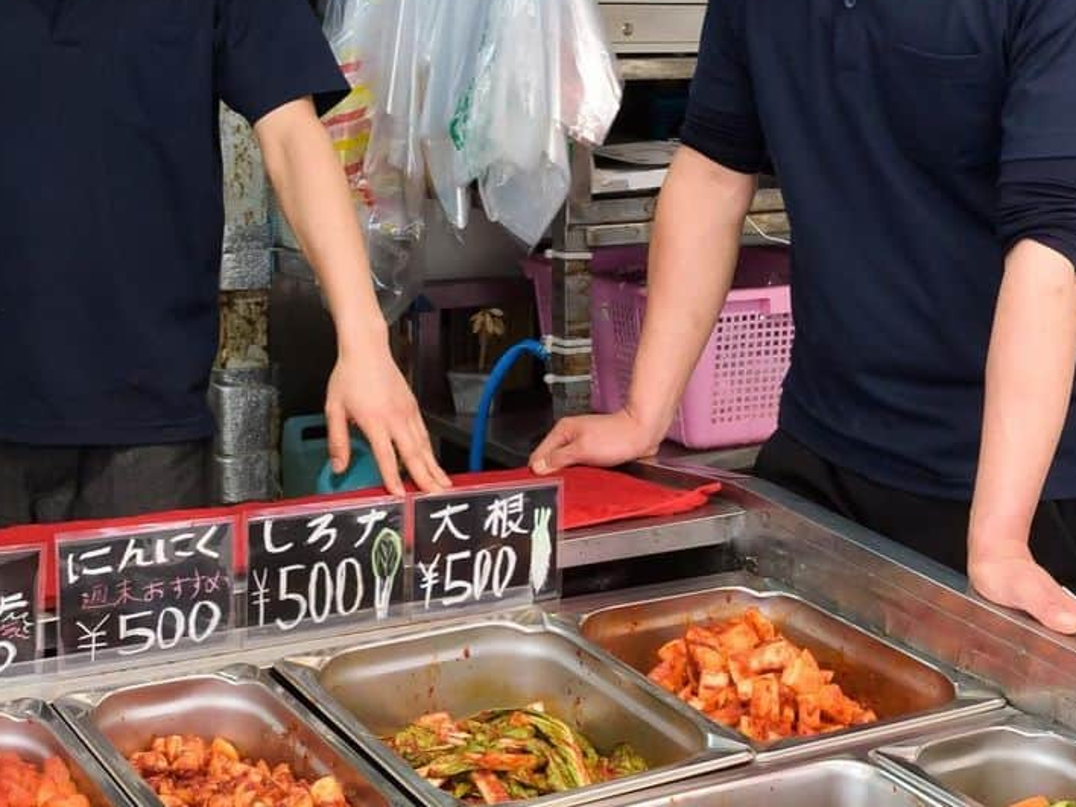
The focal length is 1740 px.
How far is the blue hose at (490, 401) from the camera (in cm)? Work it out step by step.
Opposite edges: (540, 338), (467, 469)
Physical size ≈ 29.2 cm
Apparent size = √((540 - 467)² + (469 - 338)²) = 150 px
Depth = focal length · physical size / apparent size = 1740 · 29.2 / 150 = 338.7 cm
